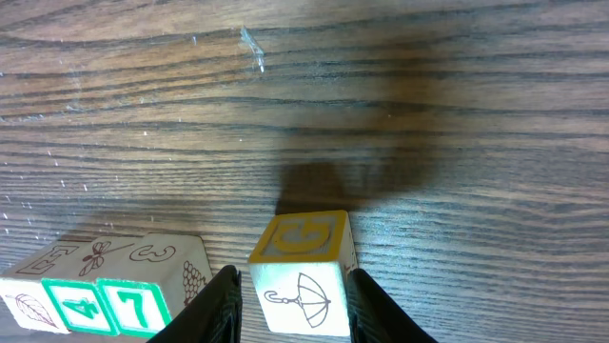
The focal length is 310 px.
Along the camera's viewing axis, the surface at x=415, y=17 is 3.4in out.
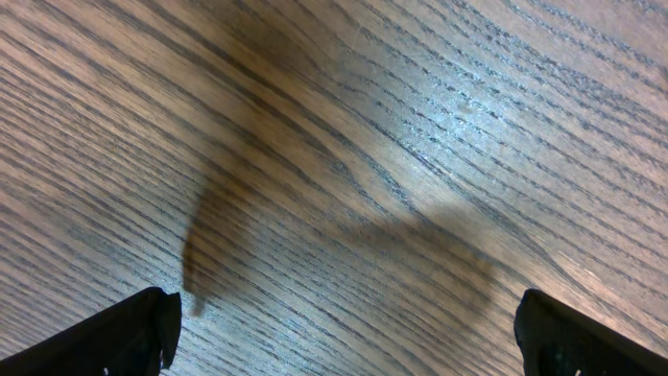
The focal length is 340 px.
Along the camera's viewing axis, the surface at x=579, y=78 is 3.7in out.
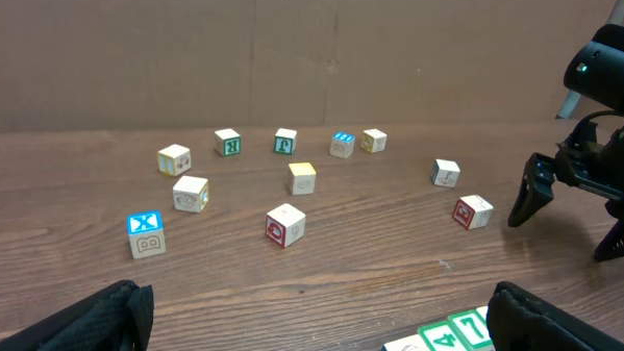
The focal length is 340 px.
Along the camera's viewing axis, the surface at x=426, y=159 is 23.2in out.
